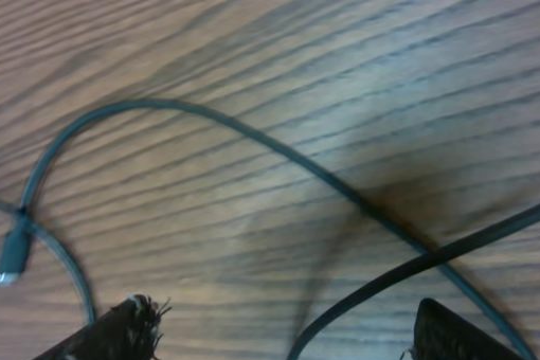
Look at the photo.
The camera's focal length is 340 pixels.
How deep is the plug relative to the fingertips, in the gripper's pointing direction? around 8.5 cm
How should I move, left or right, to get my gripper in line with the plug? left
